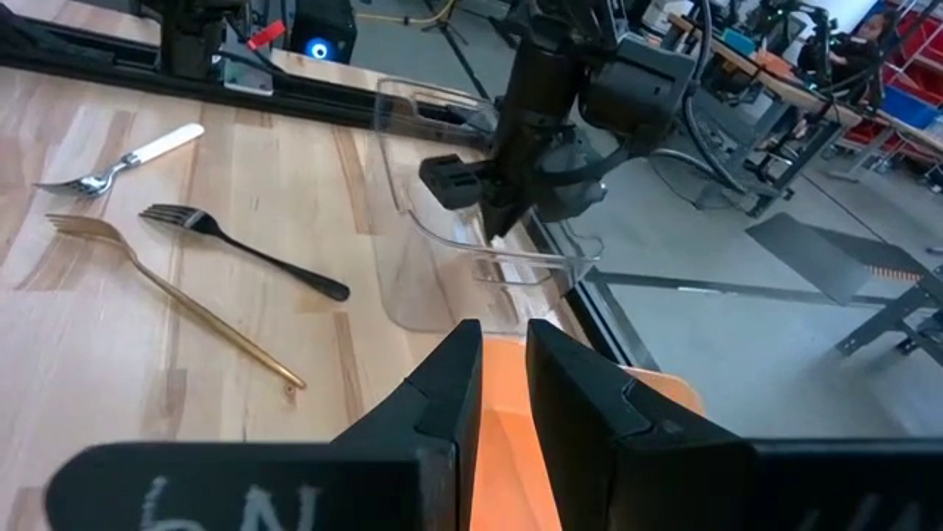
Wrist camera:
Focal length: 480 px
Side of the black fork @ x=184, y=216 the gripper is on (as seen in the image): right
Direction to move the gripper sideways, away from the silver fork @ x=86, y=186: right.
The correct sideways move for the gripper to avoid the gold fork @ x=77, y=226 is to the right.
